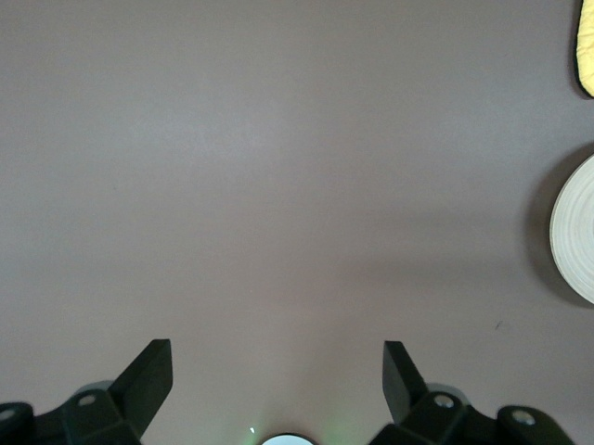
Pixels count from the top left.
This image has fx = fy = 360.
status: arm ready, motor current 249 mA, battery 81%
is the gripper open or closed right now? it's open
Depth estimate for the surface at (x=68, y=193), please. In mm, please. 668 millimeters or so.
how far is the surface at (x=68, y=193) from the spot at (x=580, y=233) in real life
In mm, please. 910 millimeters
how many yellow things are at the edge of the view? just one
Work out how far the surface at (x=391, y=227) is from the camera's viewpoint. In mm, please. 640 millimeters from the camera.
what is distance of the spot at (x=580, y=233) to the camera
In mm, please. 598 millimeters, roughly.
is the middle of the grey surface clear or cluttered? it's clear, with nothing sitting there.
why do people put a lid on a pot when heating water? it keeps the heat in so the water boils faster.
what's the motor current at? the motor current is 249 mA.
